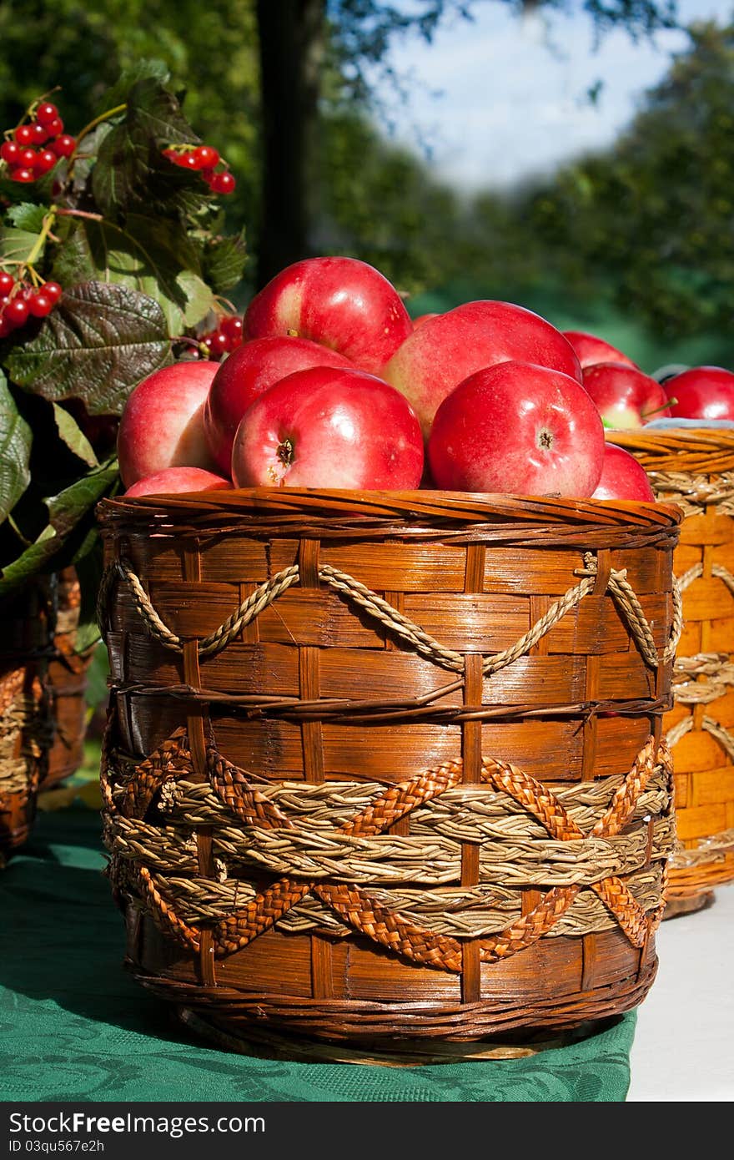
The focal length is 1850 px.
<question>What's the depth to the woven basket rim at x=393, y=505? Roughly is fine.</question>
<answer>0.71 m</answer>
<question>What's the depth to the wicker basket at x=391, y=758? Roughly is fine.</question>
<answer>0.73 m</answer>
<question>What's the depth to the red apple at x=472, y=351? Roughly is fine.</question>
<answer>0.83 m</answer>
